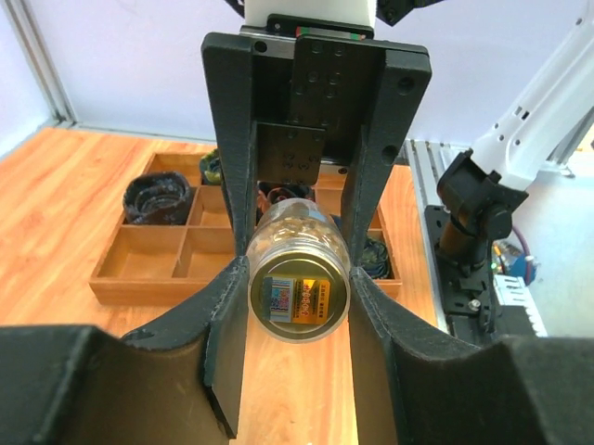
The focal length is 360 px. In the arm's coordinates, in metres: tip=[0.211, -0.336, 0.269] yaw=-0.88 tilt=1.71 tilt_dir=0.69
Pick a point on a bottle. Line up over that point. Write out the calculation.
Bottle: pixel (298, 252)
Where the gripper would land: (300, 270)
Offset right in the picture ~ -0.001 m
Offset up in the picture ~ -0.006 m, ignoring height (the point only appears above the landing spot because of the viewpoint)
Picture right, in the arm's axes = (cos(yaw), sin(yaw)) = (cos(-0.88), sin(-0.88)) = (0.637, -0.771)
Picture up, in the arm's axes = (-sin(yaw), cos(yaw)) = (0.771, 0.637)
Move = offset right * picture right + offset up * picture up = -0.001 * (0.637, -0.771) + (-0.006) * (0.771, 0.637) = (-0.005, -0.003) m
Target = tip + move = (0.211, -0.336) + (-0.005, -0.003) = (0.206, -0.339) m
Distance to move = sqrt((-0.005)**2 + (-0.003)**2) = 0.006 m
Lined up before moving (within 0.02 m)? 0.006 < 0.02, so yes
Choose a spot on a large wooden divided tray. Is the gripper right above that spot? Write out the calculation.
Large wooden divided tray: pixel (151, 264)
Where the gripper would land: (300, 270)
Offset right in the picture ~ -0.193 m
Offset up in the picture ~ 0.210 m
Picture right, in the arm's axes = (cos(yaw), sin(yaw)) = (cos(-0.88), sin(-0.88)) = (0.637, -0.771)
Picture up, in the arm's axes = (-sin(yaw), cos(yaw)) = (0.771, 0.637)
Move = offset right * picture right + offset up * picture up = -0.193 * (0.637, -0.771) + 0.210 * (0.771, 0.637) = (0.039, 0.283) m
Target = tip + move = (0.211, -0.336) + (0.039, 0.283) = (0.250, -0.053) m
Distance to move = sqrt(0.039**2 + 0.283**2) = 0.286 m
Lined up (within 0.02 m)? 0.286 >= 0.02, so no
